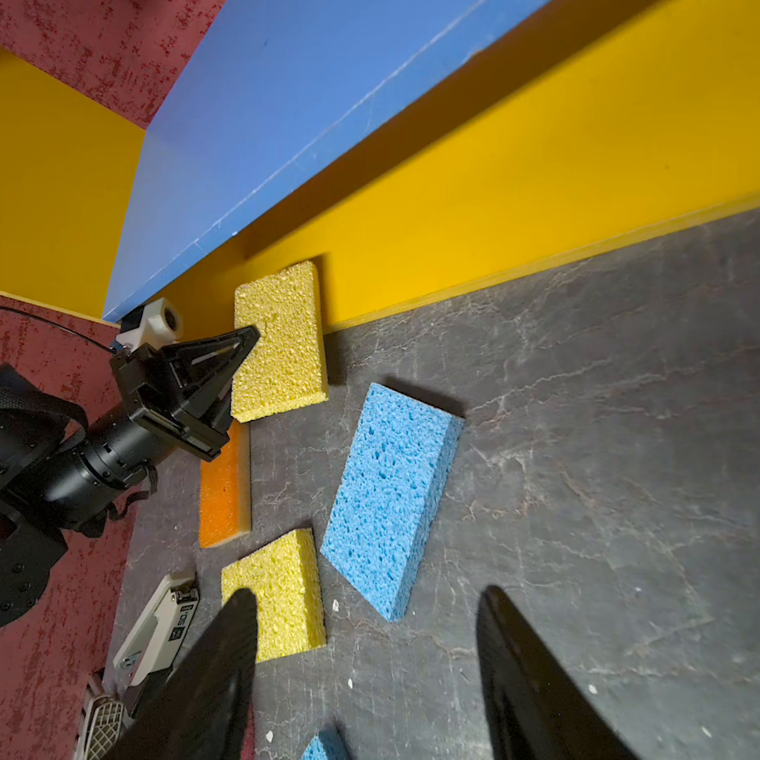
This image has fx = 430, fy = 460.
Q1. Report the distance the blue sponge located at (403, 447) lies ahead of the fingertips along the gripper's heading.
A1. ~160 millimetres.

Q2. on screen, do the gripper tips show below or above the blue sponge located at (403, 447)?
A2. Below.

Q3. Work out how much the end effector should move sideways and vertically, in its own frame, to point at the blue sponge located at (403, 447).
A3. 27 millimetres right, 73 millimetres down.

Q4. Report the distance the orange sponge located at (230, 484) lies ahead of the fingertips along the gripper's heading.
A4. ~259 millimetres.

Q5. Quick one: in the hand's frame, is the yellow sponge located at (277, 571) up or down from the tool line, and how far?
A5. 191 millimetres down.

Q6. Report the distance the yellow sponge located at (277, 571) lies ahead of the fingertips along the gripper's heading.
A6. ~170 millimetres.

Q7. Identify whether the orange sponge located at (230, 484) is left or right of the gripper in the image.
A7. Left.

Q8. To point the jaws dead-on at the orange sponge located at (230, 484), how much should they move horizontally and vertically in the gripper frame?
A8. 126 millimetres left, 185 millimetres down.

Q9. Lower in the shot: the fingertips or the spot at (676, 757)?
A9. The spot at (676, 757).

